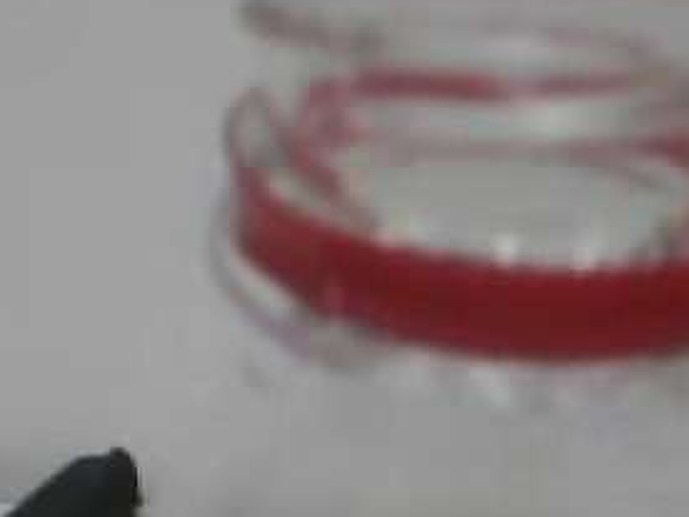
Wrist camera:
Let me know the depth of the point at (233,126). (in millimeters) 341mm
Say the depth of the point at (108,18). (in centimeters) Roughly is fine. 33cm
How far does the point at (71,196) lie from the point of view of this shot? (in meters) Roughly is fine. 0.36m
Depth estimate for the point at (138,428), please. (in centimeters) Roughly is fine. 39cm
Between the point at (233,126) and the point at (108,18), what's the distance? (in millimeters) 42mm
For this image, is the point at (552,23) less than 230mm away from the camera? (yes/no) no
